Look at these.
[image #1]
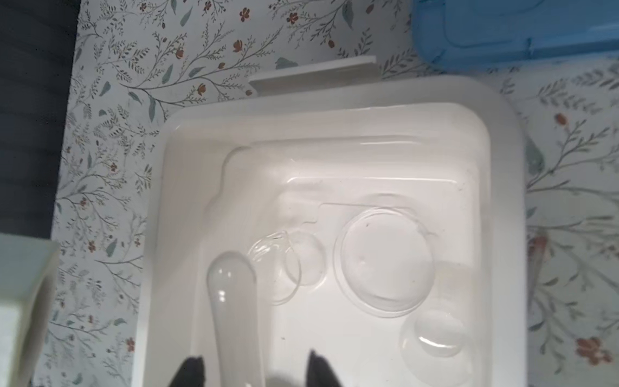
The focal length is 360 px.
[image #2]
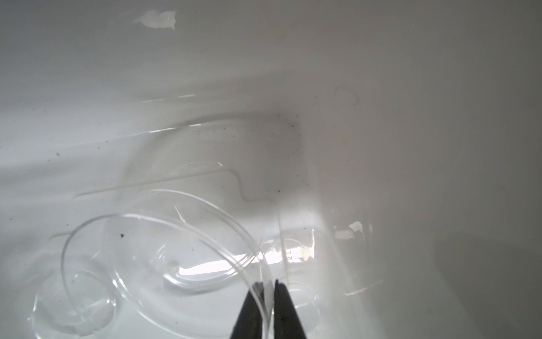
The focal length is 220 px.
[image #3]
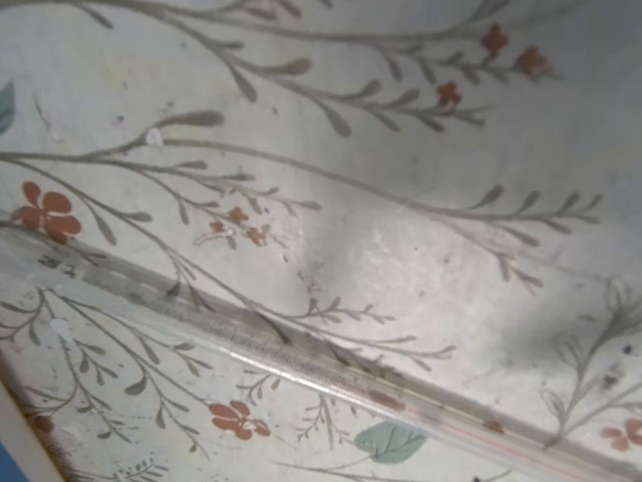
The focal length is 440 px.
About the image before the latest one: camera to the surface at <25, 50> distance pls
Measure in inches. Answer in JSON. {"answer_in": 4.3}
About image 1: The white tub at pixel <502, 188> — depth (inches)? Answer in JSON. {"answer_in": 6.9}
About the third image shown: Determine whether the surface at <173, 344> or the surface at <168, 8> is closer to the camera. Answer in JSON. {"answer": "surface at <168, 8>"}
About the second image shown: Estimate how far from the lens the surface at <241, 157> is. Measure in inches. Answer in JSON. {"answer_in": 5.0}
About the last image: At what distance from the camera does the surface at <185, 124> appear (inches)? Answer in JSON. {"answer_in": 3.6}
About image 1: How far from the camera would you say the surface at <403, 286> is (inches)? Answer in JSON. {"answer_in": 14.1}
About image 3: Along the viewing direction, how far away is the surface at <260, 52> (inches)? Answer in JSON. {"answer_in": 3.1}
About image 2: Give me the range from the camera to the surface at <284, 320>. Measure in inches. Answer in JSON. {"answer_in": 2.7}
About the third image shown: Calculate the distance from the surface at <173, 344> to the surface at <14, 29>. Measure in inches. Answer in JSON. {"answer_in": 3.0}
